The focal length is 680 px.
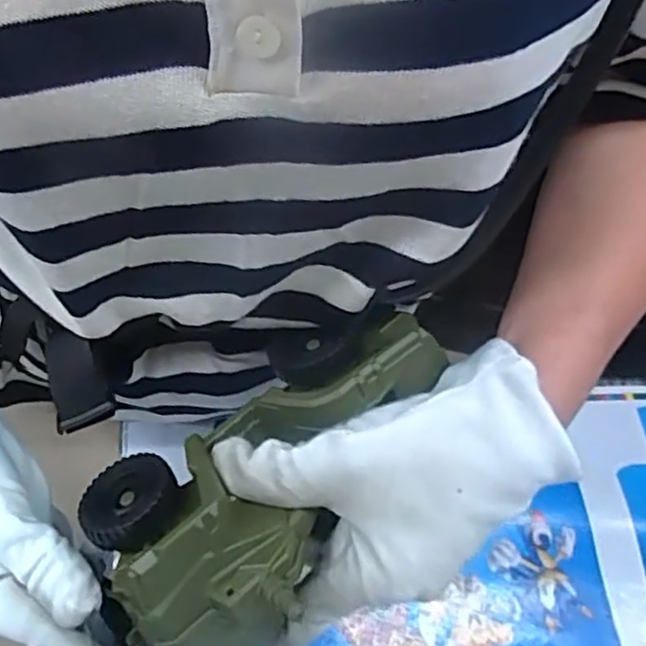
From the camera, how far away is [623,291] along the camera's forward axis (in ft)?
1.055

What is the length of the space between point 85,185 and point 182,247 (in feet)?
0.185

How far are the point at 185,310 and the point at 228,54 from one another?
0.139 m

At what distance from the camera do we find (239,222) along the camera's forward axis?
0.259 m

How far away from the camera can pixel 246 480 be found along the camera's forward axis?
0.299 m

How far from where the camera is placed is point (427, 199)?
10.43 inches

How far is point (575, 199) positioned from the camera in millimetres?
351

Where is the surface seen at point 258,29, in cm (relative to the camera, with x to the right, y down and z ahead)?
(-1.8, -8.3, 18.6)

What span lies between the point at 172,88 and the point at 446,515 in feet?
0.636

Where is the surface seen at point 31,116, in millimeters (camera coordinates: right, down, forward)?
(-90, -64, 194)

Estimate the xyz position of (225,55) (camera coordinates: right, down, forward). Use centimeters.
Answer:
(-2.9, -7.9, 19.4)

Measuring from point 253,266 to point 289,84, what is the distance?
0.096m

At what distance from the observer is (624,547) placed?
533 millimetres

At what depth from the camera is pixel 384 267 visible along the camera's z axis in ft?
0.979

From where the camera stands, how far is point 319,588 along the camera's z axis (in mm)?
304

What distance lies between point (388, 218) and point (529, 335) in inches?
3.43

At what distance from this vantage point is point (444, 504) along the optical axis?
28.9cm

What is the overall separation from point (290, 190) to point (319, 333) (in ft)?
0.355
